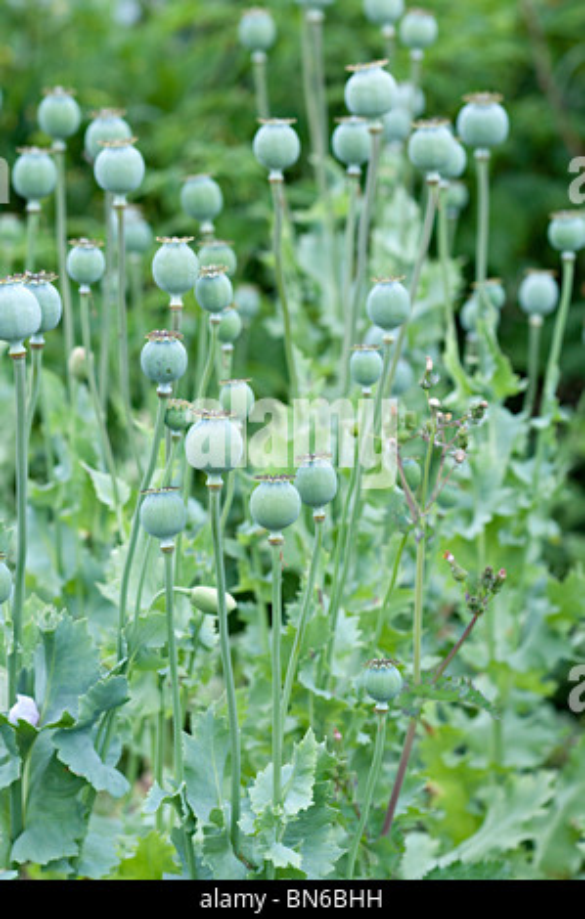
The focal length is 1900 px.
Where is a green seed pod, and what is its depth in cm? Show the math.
Position in the image: (214, 444)
Edge pixels: (214, 413), (214, 481)
Size in the image = 481 - 413 = 68 px
Physical size ~ 5.2 cm
Distance from the camera = focal length * physical size / size in the image = 1900 * 5.2 / 68 = 145.3 cm
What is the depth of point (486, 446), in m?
2.09
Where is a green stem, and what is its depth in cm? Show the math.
Position in the image: (20, 560)
Edge pixels: (16, 837), (20, 345)
Size in the image = sqrt((20 - 16)**2 + (837 - 345)**2) = 492 px
Physical size ~ 40.2 cm
Distance from the camera = focal length * physical size / size in the image = 1900 * 40.2 / 492 = 155.2 cm
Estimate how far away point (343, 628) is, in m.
1.80
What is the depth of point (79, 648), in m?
1.59
